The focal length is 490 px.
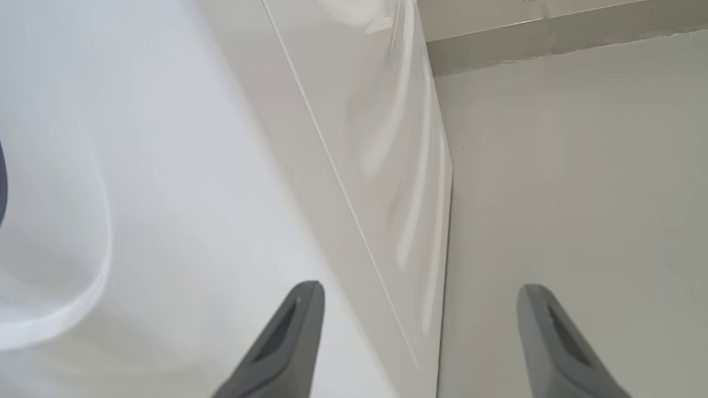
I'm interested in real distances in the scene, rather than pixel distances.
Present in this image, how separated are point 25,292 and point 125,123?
0.215m

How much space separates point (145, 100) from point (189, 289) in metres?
0.124

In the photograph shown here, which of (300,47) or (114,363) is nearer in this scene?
(300,47)

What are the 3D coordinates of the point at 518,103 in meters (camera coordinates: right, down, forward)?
(0.264, -0.154, 0.771)

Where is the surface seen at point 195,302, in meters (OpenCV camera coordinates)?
(-0.091, 0.061, 0.294)

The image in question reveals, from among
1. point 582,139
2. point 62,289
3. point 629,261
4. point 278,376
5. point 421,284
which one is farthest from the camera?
point 582,139

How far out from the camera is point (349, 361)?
31.5 centimetres

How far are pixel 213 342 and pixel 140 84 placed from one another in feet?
0.610

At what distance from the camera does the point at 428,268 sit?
1.516 ft

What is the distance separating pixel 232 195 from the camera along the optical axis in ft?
0.749

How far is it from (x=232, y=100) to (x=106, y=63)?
0.159 feet

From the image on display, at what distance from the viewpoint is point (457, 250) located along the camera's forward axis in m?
0.579

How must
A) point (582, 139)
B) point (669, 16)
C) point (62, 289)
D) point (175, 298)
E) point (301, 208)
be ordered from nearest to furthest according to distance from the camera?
point (301, 208), point (175, 298), point (62, 289), point (582, 139), point (669, 16)

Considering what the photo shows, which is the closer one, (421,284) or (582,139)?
(421,284)

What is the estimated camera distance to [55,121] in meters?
0.237

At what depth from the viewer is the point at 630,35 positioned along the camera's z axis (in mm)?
791

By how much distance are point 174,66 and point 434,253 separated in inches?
14.16

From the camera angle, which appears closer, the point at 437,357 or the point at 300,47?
the point at 300,47

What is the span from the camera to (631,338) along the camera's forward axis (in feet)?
1.390

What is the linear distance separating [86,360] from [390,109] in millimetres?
294

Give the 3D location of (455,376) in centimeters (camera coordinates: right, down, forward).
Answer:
(9.8, 17.2, 46.1)

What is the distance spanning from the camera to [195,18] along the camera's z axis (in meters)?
0.177

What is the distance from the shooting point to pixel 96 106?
209 millimetres
